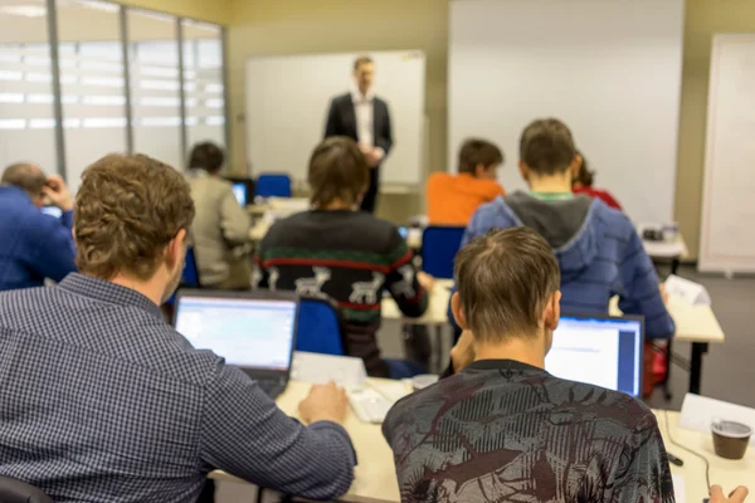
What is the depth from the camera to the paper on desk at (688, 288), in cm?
315.0
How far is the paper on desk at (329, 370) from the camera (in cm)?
224.6
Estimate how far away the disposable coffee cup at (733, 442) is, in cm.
172.9
